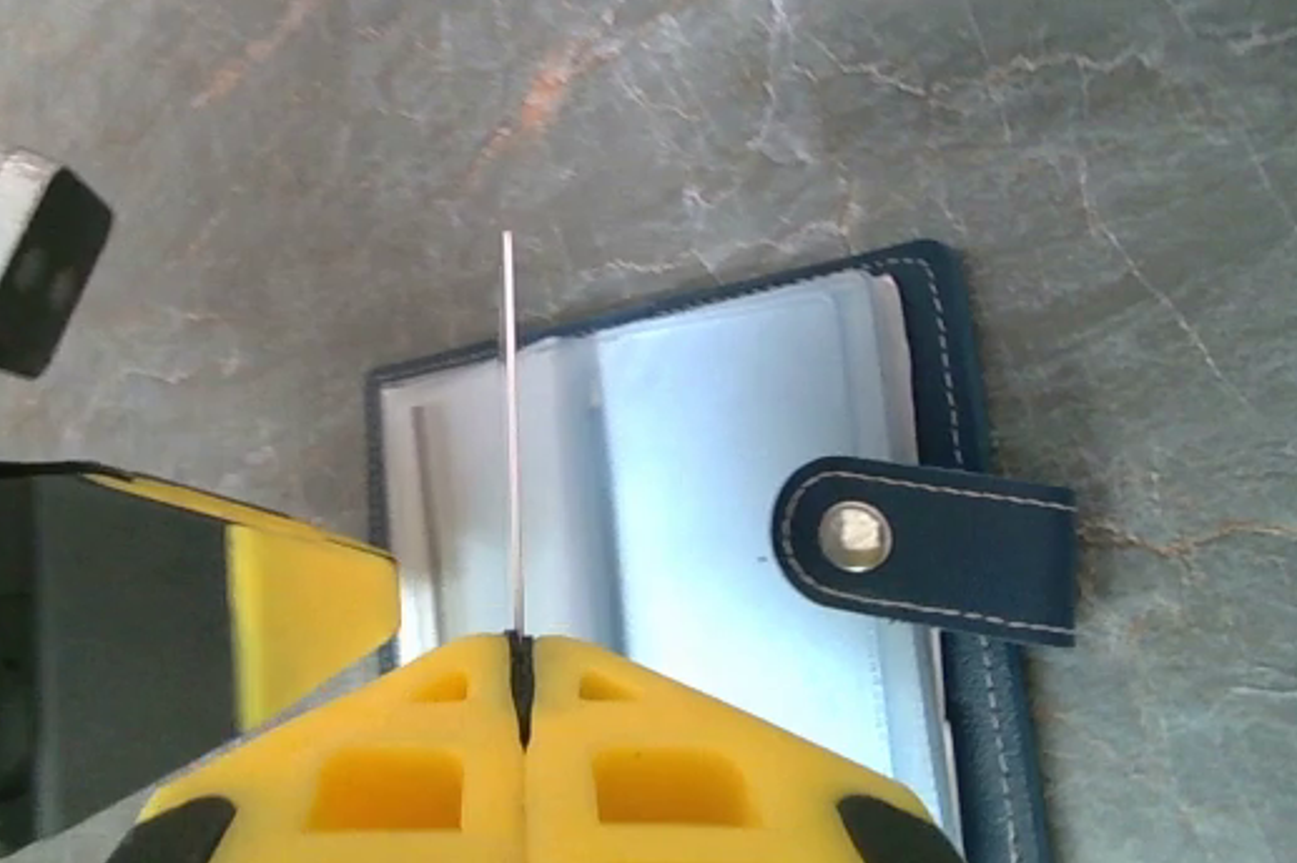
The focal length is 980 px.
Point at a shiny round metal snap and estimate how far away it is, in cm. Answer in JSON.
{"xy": [854, 533], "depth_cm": 14.3}
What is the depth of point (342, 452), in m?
0.278
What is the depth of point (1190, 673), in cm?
13.1
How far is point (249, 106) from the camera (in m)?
0.330
